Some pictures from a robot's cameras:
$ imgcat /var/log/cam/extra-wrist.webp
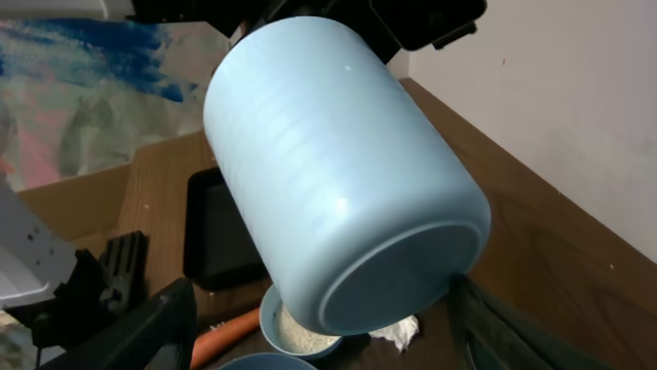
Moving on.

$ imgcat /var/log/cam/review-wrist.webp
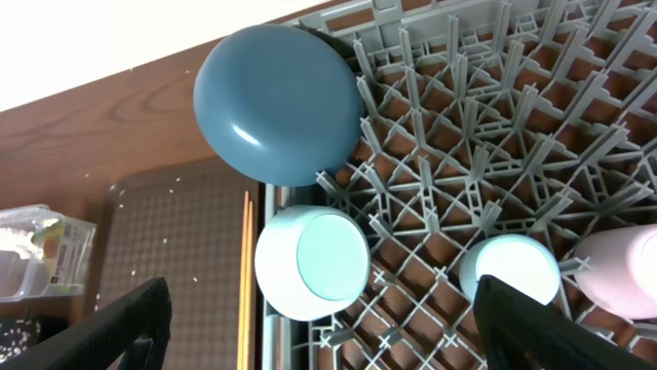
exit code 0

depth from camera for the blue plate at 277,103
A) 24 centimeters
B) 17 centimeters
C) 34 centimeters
C)
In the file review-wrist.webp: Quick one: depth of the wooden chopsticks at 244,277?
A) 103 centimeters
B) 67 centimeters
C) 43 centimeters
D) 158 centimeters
C)
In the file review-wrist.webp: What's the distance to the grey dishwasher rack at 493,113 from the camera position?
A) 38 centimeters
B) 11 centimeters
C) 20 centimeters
A)
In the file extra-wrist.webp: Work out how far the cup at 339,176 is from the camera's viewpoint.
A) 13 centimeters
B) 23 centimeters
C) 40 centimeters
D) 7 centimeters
D)
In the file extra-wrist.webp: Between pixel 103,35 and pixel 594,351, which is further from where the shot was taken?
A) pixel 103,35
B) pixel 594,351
A)
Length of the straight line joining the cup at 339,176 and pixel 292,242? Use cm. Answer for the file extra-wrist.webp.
2 centimeters
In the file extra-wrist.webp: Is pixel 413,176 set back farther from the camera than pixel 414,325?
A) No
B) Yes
A)
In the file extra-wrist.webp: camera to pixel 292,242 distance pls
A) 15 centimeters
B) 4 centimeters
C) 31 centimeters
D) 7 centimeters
D)
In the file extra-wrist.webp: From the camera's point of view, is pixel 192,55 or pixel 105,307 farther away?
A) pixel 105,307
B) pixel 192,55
B)
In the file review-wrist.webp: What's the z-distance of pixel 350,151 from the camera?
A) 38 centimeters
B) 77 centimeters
A)
